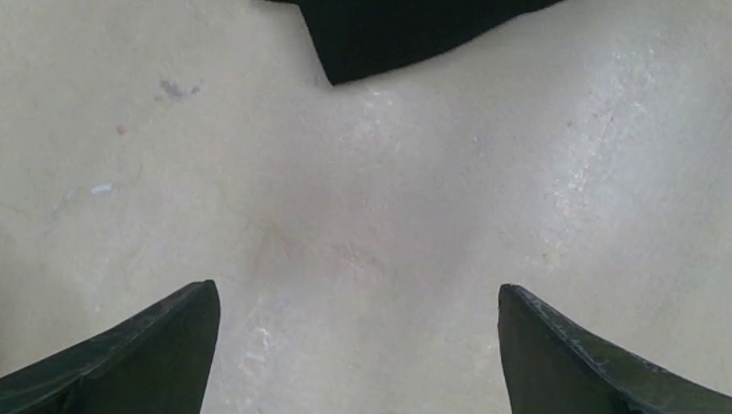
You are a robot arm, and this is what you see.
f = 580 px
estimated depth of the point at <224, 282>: 26.3 centimetres
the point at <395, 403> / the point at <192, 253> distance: 11.6 centimetres
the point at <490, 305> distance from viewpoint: 26.8 centimetres
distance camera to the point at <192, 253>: 26.2 centimetres
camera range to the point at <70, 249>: 26.0 centimetres
